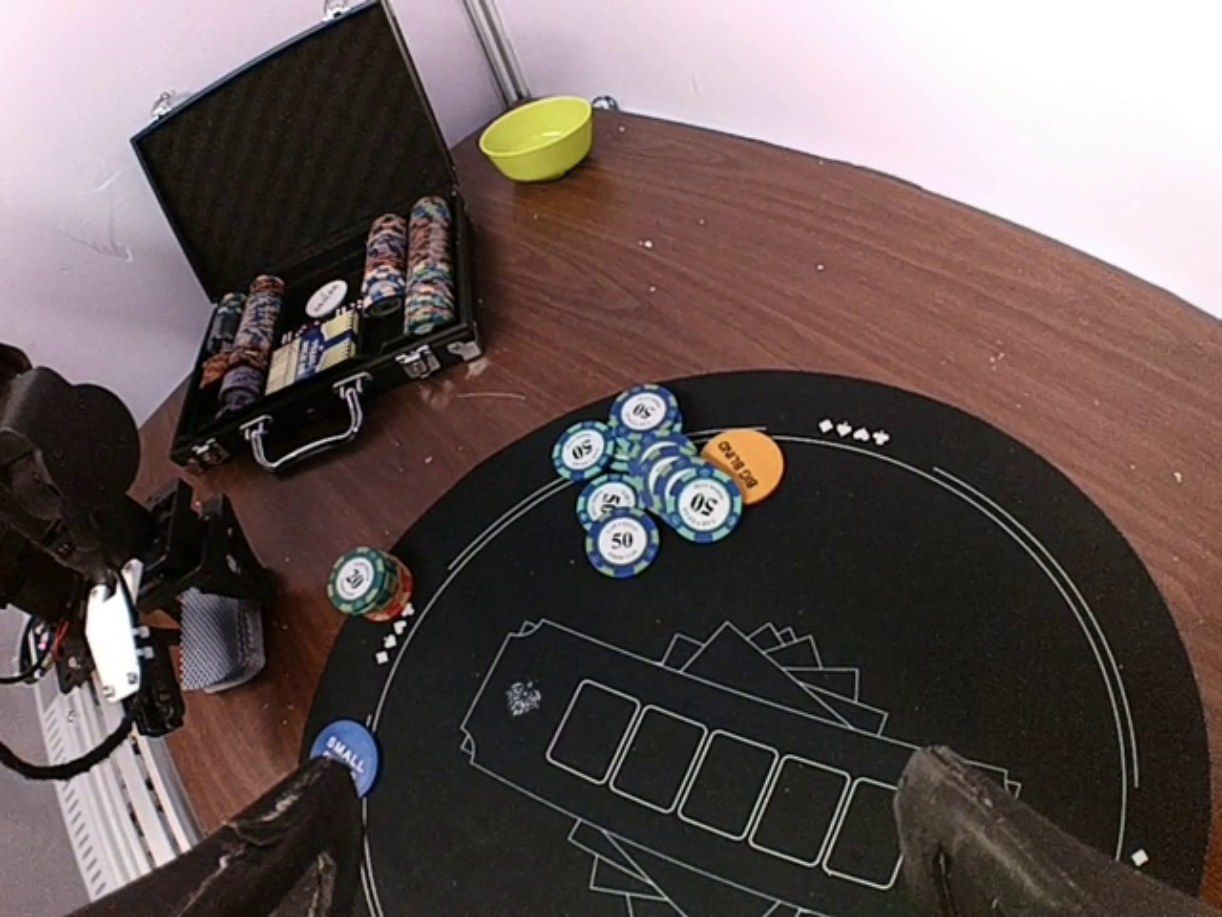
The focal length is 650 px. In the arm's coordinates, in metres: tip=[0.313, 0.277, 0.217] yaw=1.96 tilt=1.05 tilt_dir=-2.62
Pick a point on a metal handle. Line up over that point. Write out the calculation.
Metal handle: at (350, 390)
Where the gripper would land: (738, 836)
Offset right in the image ≈ -0.248 m
Offset up in the image ≈ 0.295 m
Image right, in the arm's axes = (cos(yaw), sin(yaw)) = (cos(1.96), sin(1.96)) = (-0.379, 0.925)
Image up, in the arm's axes = (-sin(yaw), cos(yaw)) = (-0.925, -0.379)
Move = offset right × image right + offset up × image up = -0.248 × (-0.379, 0.925) + 0.295 × (-0.925, -0.379) = (-0.179, -0.341) m
New position = tip + move = (0.313, 0.277) + (-0.179, -0.341) = (0.134, -0.064) m
Distance to move = √((-0.179)² + (-0.341)²) = 0.385 m
Lined up already (within 0.02 m)? 0.385 ≥ 0.02, so no
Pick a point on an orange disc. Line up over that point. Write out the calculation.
Orange disc: at (749, 457)
Where the gripper would land: (738, 836)
Offset right in the image ≈ 0.025 m
Offset up in the image ≈ 0.197 m
Image right, in the arm's axes = (cos(yaw), sin(yaw)) = (cos(1.96), sin(1.96)) = (-0.379, 0.925)
Image up, in the arm's axes = (-sin(yaw), cos(yaw)) = (-0.925, -0.379)
Move = offset right × image right + offset up × image up = 0.025 × (-0.379, 0.925) + 0.197 × (-0.925, -0.379) = (-0.192, -0.052) m
New position = tip + move = (0.313, 0.277) + (-0.192, -0.052) = (0.121, 0.225) m
Distance to move = √((-0.192)² + (-0.052)²) = 0.199 m
Lined up already (within 0.02 m)? 0.199 ≥ 0.02, so no
